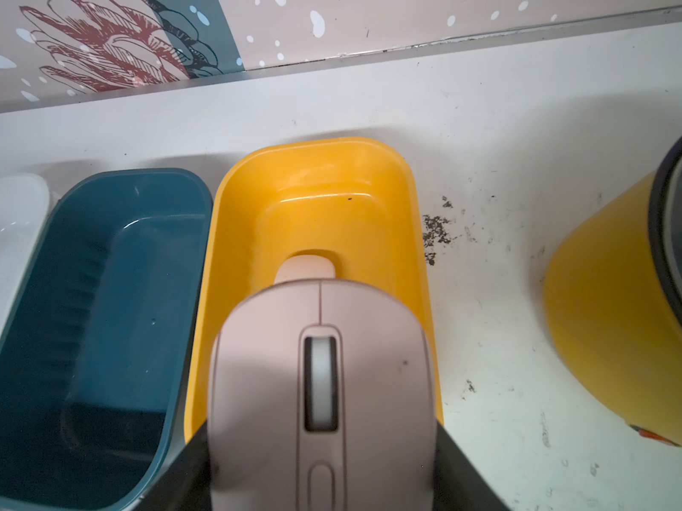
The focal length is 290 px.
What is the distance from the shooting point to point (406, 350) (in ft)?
0.239

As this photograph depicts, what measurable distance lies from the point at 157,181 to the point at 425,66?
0.320 meters

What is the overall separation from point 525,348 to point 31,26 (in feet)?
2.172

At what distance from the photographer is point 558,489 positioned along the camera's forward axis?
0.694 ft

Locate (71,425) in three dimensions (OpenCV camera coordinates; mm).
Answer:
(-245, 144, 244)

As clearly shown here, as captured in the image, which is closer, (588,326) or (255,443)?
(255,443)

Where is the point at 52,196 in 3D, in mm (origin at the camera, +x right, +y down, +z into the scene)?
(-283, -53, 259)

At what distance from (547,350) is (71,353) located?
0.421 meters

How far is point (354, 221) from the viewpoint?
28.5 centimetres

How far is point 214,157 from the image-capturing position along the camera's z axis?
0.333m

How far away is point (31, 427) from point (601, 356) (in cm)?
42.3

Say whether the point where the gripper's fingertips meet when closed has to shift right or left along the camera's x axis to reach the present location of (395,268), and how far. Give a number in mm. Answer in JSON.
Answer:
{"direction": "right", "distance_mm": 55}

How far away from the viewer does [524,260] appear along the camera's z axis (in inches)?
10.33

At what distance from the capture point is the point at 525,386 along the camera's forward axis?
23.2 cm

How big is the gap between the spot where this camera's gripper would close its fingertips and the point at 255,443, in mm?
33

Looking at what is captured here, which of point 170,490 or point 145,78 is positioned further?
point 145,78

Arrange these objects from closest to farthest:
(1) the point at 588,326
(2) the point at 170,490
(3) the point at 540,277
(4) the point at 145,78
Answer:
(2) the point at 170,490
(1) the point at 588,326
(3) the point at 540,277
(4) the point at 145,78

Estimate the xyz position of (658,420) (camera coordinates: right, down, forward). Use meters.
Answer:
(0.179, 0.087, 0.177)

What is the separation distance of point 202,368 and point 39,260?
0.188m

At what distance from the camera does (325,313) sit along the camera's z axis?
72mm

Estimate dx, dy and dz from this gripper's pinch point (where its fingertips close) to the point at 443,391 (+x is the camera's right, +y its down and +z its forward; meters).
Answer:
(0.087, 0.051, 0.140)

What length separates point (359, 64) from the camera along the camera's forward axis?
14.27 inches

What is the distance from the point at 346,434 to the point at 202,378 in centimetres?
16.6

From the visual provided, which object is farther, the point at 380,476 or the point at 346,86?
the point at 346,86

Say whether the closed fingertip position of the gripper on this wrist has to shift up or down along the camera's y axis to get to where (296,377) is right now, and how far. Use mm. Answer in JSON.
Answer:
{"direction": "up", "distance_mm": 22}

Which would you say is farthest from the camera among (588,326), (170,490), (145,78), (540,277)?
(145,78)

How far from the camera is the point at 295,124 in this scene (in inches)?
13.25
